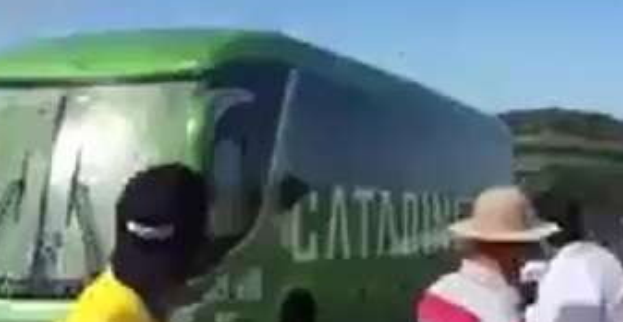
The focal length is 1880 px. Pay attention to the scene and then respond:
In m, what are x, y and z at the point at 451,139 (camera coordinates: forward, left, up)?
(20.27, -1.51, 0.23)

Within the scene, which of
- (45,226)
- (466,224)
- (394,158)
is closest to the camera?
(466,224)

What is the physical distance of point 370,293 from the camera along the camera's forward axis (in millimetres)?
17460

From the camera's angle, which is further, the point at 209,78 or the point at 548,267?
the point at 209,78

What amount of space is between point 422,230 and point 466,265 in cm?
1398

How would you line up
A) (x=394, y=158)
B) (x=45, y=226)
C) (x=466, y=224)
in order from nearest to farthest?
1. (x=466, y=224)
2. (x=45, y=226)
3. (x=394, y=158)

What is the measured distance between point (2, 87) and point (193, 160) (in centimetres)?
191

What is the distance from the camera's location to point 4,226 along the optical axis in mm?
14217

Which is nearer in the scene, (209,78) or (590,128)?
(209,78)

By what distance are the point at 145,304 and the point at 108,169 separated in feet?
35.4

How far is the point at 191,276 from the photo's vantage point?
3.42 m

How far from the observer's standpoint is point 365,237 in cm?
1700

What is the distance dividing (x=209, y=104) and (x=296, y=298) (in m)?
2.22

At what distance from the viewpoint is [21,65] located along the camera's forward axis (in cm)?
1477

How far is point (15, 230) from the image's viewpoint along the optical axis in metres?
14.1

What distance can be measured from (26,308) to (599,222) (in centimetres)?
531

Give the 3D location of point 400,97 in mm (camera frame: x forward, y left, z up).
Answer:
(18186, -854, 613)

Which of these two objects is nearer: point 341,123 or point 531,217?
point 531,217

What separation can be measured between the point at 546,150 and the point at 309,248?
7538mm

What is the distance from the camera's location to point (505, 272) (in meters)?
4.89

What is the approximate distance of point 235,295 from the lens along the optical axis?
1447 cm

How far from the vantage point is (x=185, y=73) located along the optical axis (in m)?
14.2

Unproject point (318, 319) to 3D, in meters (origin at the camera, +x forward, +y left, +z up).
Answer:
(15.91, -0.06, -1.34)
